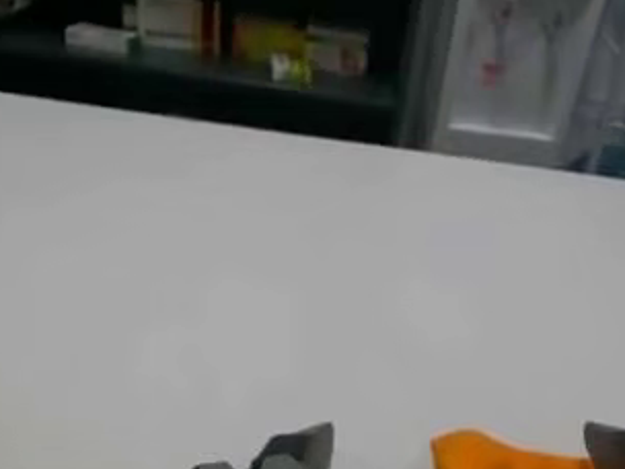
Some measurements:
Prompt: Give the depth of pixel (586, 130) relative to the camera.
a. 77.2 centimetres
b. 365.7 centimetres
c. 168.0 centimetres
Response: c

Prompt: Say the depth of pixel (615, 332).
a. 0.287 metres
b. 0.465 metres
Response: a

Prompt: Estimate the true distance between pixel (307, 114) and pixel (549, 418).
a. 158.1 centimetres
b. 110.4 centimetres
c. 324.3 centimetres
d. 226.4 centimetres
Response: a

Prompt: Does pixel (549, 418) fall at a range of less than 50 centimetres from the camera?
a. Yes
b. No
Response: a

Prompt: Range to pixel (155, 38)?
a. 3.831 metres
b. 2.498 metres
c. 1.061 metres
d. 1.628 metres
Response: d

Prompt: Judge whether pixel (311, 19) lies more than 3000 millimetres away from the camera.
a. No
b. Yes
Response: a

